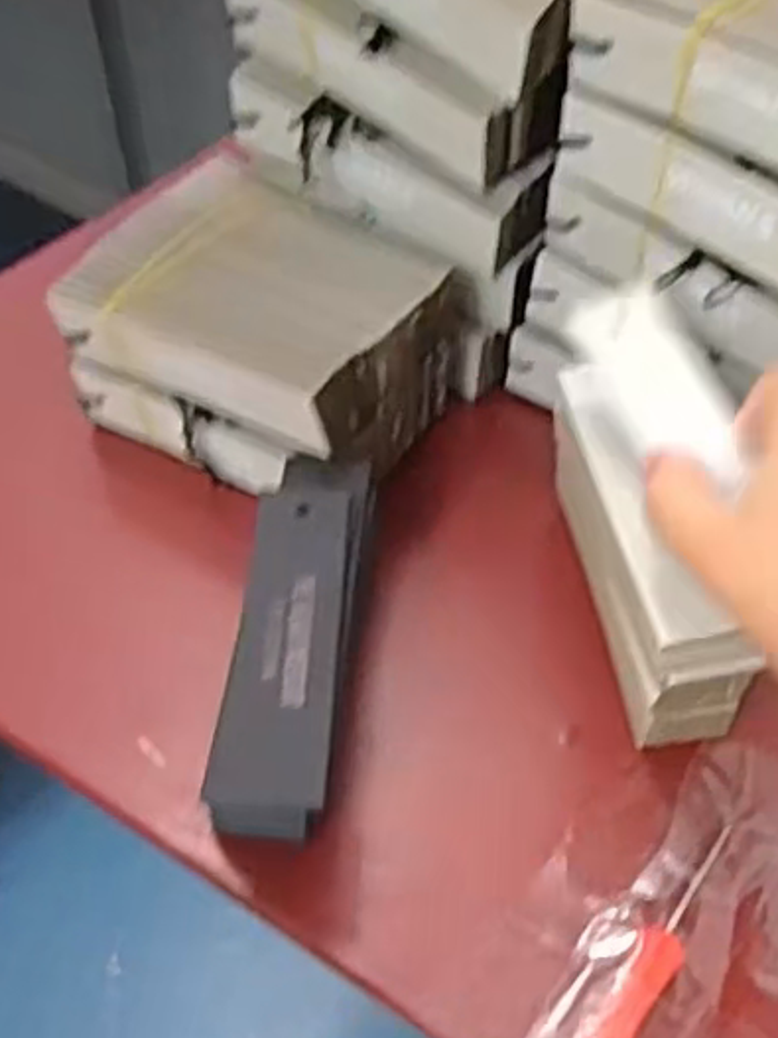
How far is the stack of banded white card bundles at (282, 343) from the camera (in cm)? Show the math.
Endpoints: (89, 244), (430, 424)
True size ≈ 15.8 cm
Apparent size = sqrt((430 - 89)^2 + (424 - 244)^2) = 386 px
Focal length ≈ 1120 px
Distance = focal length * true size / apparent size = 1120 * 15.8 / 386 = 45.8 cm
